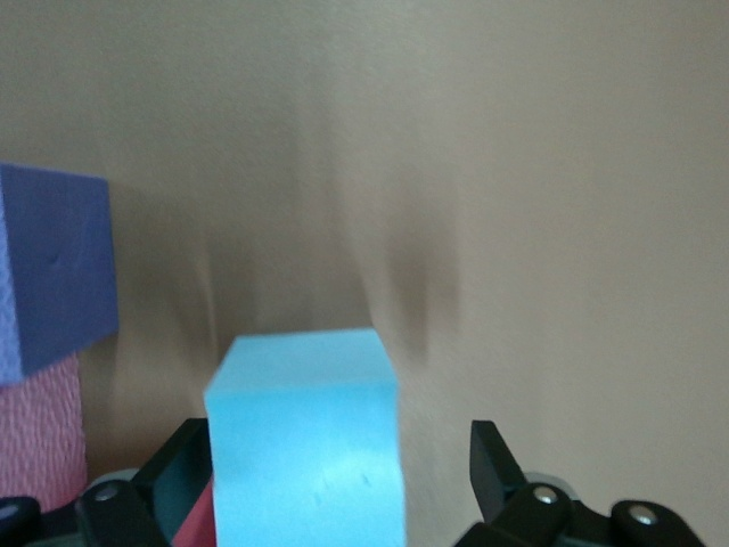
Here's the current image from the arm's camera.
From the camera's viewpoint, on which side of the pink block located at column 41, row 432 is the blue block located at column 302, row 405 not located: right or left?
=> Left.
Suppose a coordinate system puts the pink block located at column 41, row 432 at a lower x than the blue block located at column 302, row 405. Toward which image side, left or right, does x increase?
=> Right.
